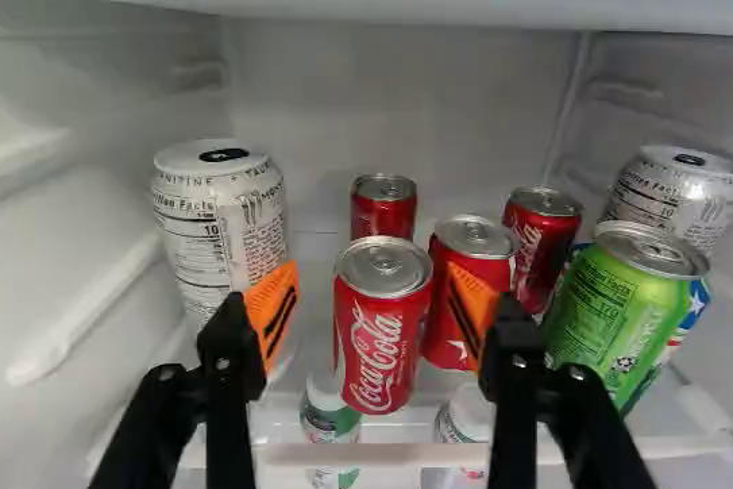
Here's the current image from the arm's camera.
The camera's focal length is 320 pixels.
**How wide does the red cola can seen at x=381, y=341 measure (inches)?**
Approx. 1.9in

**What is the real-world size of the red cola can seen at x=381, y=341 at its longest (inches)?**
Approx. 4.3in

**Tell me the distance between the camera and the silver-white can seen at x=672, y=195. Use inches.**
Approx. 7.4in

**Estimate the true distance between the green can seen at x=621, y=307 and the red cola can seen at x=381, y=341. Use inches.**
Approx. 4.9in

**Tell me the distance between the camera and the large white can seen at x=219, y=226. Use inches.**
Approx. 6.0in

